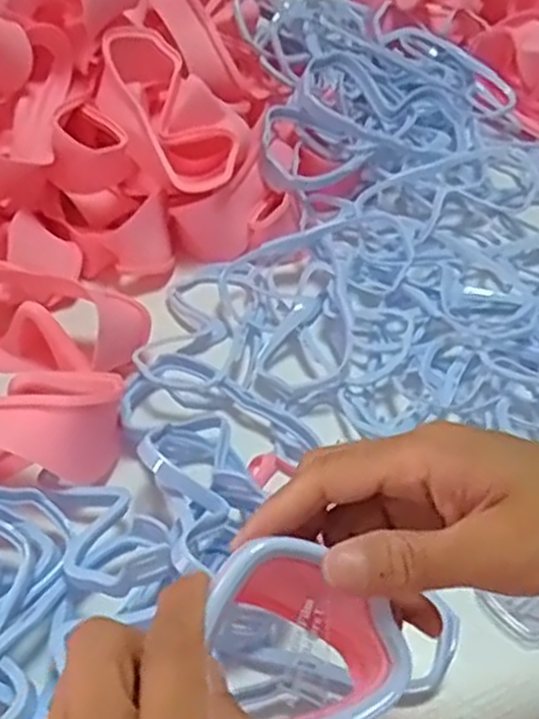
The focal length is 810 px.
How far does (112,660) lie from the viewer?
232 millimetres

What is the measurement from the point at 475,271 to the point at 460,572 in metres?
0.424

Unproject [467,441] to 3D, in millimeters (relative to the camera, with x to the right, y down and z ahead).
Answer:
(67, 29, 272)

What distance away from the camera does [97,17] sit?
0.643m

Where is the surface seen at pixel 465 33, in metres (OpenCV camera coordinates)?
(0.207, -0.340, 0.879)

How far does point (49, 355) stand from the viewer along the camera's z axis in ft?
2.004

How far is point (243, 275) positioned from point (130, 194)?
12.0cm

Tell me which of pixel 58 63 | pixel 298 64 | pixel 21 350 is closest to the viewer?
pixel 21 350

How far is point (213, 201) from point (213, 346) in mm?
122

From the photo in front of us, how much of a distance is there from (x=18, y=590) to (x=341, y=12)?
627 millimetres

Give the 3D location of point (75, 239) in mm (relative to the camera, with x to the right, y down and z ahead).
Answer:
(-154, -93, 655)

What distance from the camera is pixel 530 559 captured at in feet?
0.829

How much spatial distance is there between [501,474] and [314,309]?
35.6 cm

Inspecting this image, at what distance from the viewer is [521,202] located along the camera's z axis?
710 mm

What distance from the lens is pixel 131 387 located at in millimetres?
573

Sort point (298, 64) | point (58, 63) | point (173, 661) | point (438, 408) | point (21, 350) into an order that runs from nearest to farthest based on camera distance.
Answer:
point (173, 661) → point (438, 408) → point (21, 350) → point (58, 63) → point (298, 64)

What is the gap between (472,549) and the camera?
253 millimetres

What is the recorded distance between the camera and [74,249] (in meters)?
0.655

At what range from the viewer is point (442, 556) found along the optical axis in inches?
9.98

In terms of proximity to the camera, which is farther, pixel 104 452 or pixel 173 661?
pixel 104 452

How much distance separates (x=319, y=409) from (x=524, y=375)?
0.143 m

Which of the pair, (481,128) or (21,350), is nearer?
(21,350)

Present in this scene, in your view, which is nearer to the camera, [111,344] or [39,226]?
[111,344]
